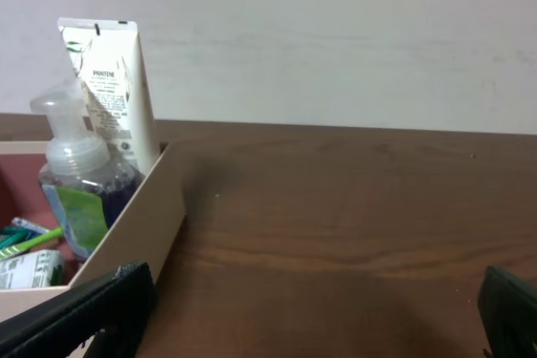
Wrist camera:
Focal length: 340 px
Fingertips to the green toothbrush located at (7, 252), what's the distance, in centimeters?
35.8

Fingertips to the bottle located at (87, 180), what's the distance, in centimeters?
25.1

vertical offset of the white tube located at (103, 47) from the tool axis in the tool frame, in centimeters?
up by 4.6

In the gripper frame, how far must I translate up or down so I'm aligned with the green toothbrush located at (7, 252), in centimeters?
down by 13.0

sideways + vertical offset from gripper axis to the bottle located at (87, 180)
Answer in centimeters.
left by 18.0 and down by 5.0

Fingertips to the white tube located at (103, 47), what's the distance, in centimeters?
28.2

